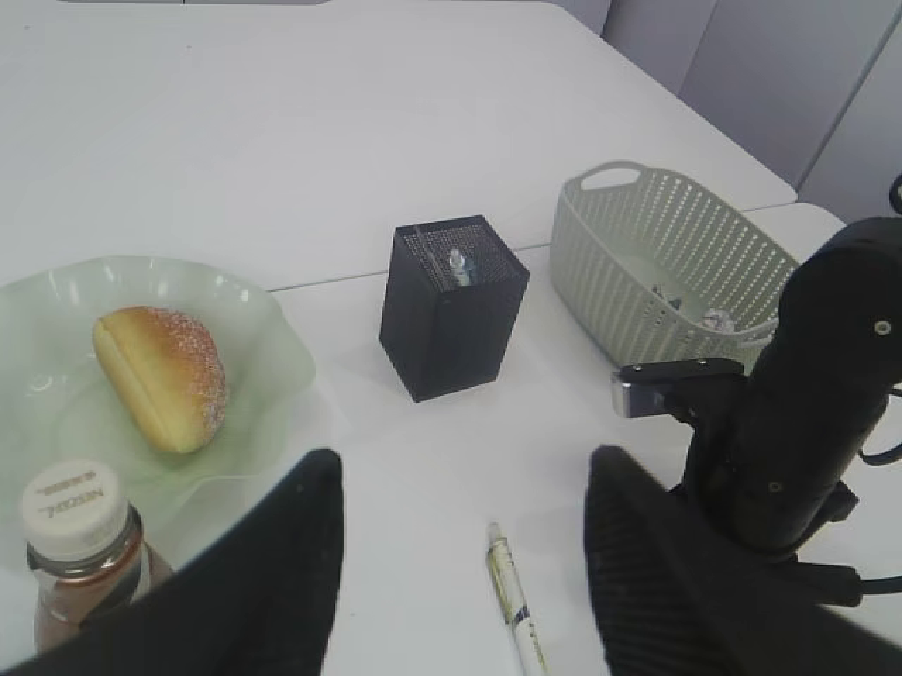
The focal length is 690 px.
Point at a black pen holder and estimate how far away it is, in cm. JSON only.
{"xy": [448, 310], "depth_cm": 44.8}
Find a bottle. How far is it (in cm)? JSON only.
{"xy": [92, 562], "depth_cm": 24.1}
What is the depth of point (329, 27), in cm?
97.7
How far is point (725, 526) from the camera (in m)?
0.369
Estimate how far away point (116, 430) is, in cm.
44.1
